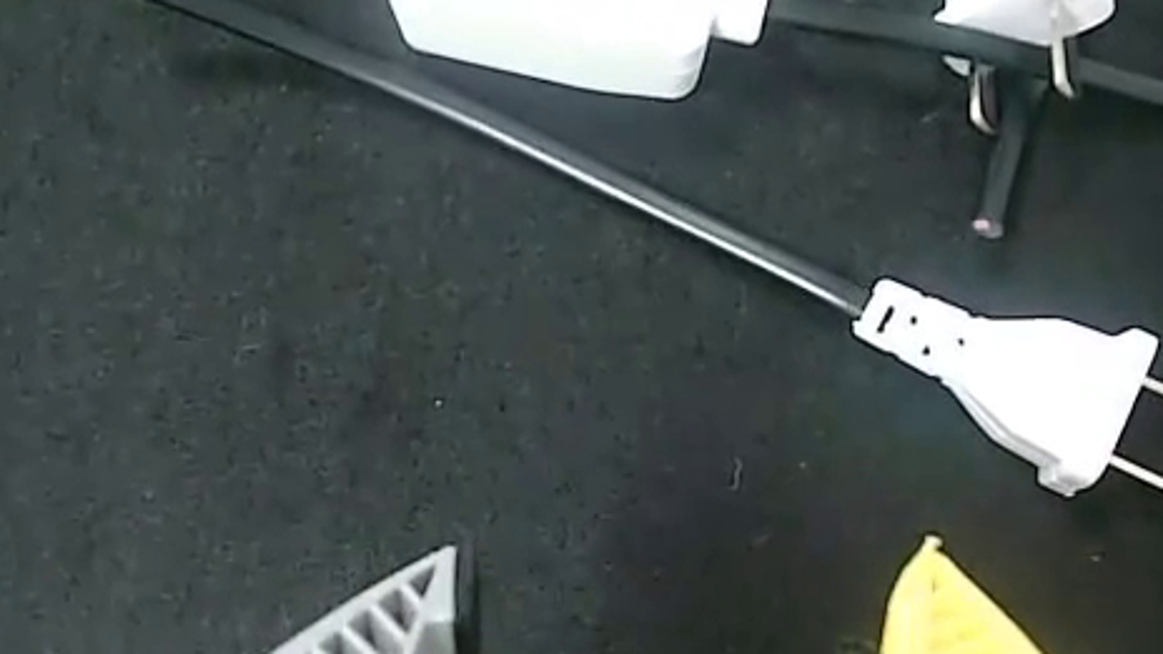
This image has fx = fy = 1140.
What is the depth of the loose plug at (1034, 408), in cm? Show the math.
Actual size ≈ 2.1 cm
Edges: (1024, 460), (1053, 318)
Apparent size = sqrt((1053 - 1024)^2 + (460 - 318)^2) = 145 px
Distance from the camera = focal length * actual size / apparent size = 1140 * 2.1 / 145 = 16.5 cm
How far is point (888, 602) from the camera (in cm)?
16.8
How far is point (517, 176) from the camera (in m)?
0.182
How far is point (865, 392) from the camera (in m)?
0.173
